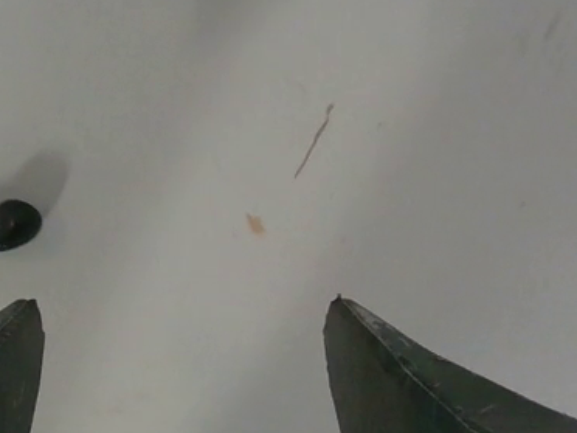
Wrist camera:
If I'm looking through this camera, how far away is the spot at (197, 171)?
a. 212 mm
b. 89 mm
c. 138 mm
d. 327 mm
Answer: a. 212 mm
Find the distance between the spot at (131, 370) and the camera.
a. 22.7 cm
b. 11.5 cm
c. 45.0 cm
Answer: a. 22.7 cm
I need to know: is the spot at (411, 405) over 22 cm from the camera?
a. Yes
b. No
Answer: b. No
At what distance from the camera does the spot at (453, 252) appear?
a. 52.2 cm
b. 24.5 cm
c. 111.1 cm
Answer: b. 24.5 cm
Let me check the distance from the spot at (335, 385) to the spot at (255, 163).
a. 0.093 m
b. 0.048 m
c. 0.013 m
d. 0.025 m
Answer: a. 0.093 m
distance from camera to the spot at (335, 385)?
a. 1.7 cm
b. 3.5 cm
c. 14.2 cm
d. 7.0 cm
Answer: c. 14.2 cm
